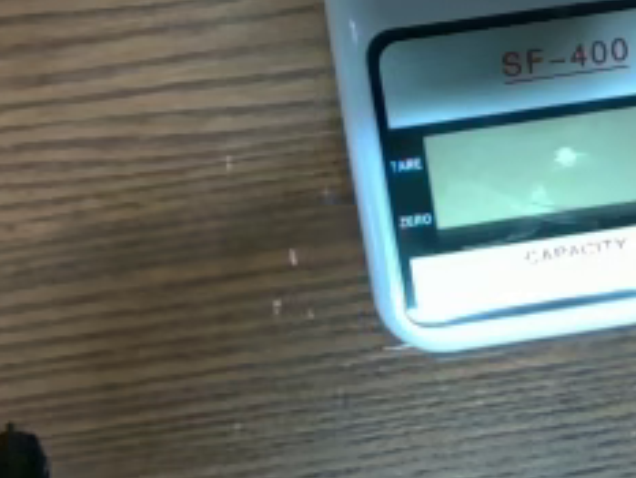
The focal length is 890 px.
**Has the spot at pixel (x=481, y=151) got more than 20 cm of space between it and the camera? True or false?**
false

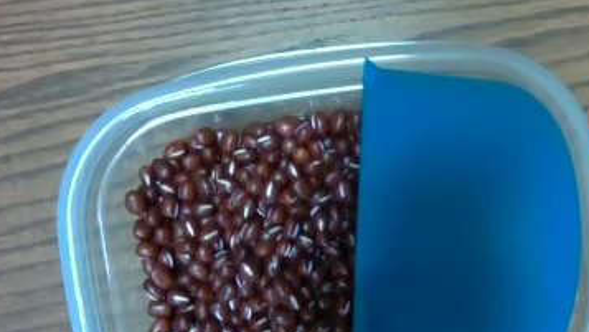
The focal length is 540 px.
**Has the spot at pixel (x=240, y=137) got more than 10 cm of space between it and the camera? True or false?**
true

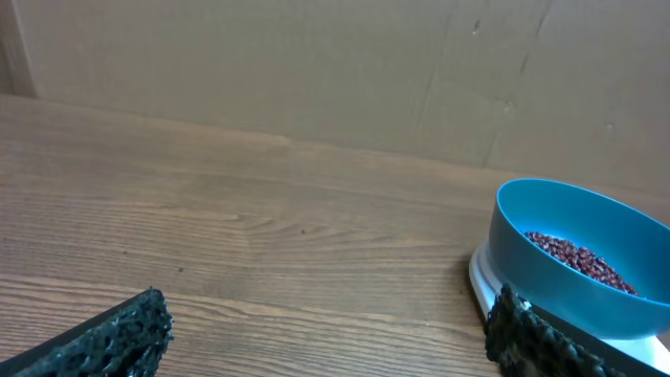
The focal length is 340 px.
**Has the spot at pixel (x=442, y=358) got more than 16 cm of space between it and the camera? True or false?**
true

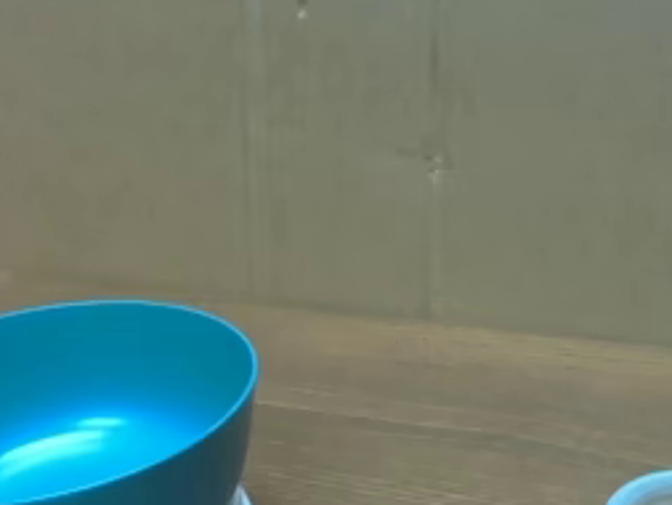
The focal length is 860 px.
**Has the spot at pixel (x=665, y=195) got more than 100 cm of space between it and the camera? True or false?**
false

